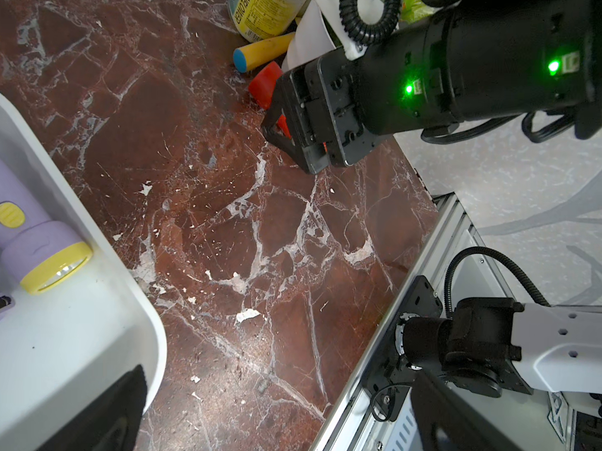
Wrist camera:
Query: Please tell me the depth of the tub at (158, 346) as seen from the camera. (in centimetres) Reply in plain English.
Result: The tub at (158, 346) lies at roughly 18.5cm from the camera.
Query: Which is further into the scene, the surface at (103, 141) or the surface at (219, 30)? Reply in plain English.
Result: Depth comparison of the surface at (103, 141) and the surface at (219, 30): the farther is the surface at (219, 30).
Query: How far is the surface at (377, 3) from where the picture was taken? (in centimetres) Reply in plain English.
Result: The distance from the camera to the surface at (377, 3) comes out to 16.6cm.
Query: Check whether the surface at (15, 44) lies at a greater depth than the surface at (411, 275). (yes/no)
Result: No
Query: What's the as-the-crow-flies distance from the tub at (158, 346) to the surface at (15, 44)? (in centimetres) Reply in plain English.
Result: The distance of the tub at (158, 346) from the surface at (15, 44) is about 27.3cm.
